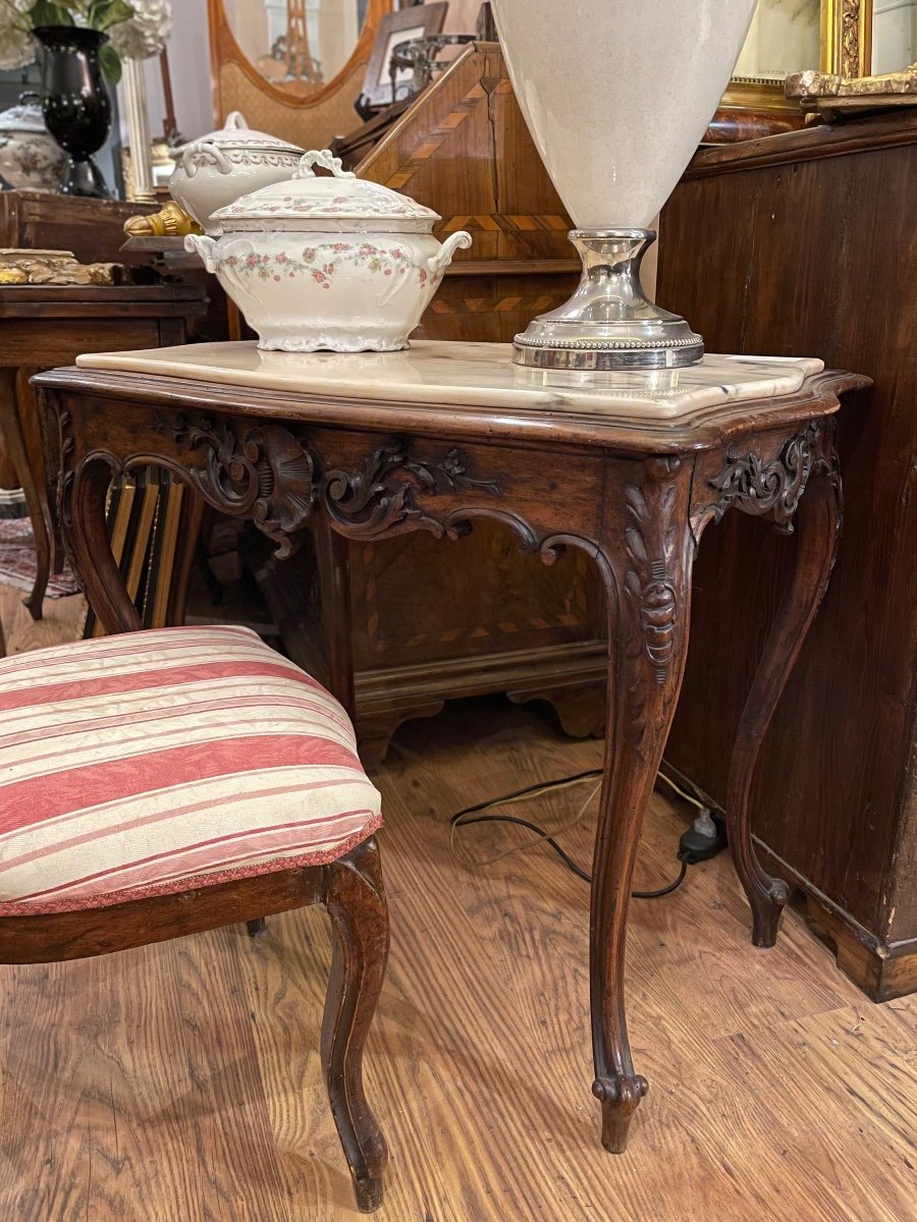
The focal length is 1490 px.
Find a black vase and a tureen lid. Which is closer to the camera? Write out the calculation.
Black vase: pixel (75, 103), depth ≈ 316.5 cm
Tureen lid: pixel (326, 201), depth ≈ 169.9 cm
Compare the depths: 169.9 < 316.5
Closer: tureen lid
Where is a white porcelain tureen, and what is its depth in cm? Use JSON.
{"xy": [329, 262], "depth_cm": 170.2}
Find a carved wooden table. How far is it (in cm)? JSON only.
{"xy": [514, 477], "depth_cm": 146.5}
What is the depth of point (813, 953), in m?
1.959
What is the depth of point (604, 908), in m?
1.584
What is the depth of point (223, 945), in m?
2.011
